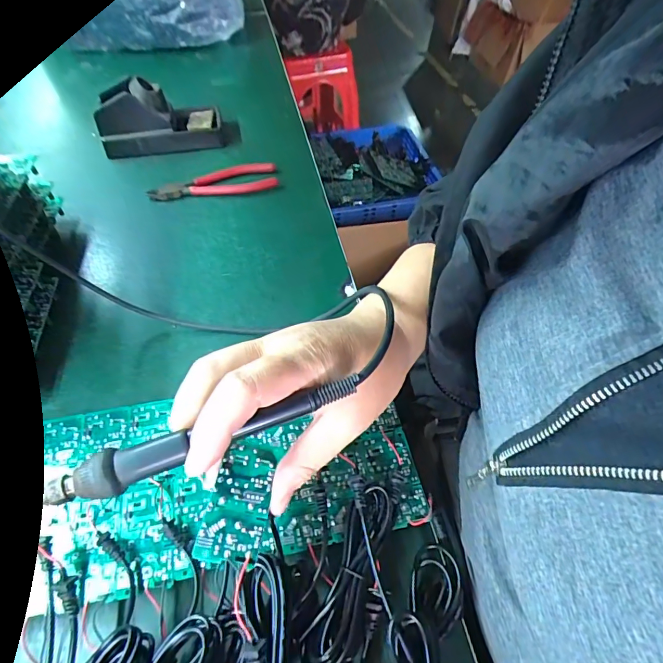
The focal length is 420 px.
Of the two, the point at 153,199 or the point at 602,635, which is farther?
the point at 153,199

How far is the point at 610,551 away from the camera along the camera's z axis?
0.516 ft

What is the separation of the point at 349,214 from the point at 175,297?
84.4 cm

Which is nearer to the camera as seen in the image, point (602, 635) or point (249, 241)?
point (602, 635)

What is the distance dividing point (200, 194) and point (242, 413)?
37.0cm

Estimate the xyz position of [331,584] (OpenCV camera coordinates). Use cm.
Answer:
(0.0, 15.5, 25.5)

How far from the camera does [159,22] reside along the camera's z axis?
24.29 inches

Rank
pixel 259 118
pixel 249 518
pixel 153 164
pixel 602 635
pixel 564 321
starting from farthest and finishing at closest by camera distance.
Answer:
pixel 259 118, pixel 153 164, pixel 249 518, pixel 564 321, pixel 602 635

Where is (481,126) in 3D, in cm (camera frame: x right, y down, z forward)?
(8.9, -12.2, 24.8)

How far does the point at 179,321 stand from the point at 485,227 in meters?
0.28

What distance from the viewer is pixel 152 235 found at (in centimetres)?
45.1

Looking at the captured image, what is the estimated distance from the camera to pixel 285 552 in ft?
0.86

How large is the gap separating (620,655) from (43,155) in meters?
0.69

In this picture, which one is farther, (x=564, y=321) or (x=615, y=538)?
(x=564, y=321)

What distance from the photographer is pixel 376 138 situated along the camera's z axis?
4.444 feet

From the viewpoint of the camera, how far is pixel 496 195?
0.620 feet

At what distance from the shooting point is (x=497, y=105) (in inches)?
9.40

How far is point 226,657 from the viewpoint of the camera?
0.23 meters

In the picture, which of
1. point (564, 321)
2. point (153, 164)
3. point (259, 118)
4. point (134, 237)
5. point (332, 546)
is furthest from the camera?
point (259, 118)

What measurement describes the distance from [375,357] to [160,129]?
452mm

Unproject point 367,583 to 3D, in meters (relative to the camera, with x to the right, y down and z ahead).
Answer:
(0.021, 0.148, 0.245)

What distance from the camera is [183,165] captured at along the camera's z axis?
21.35 inches

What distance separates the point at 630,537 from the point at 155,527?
0.839 feet
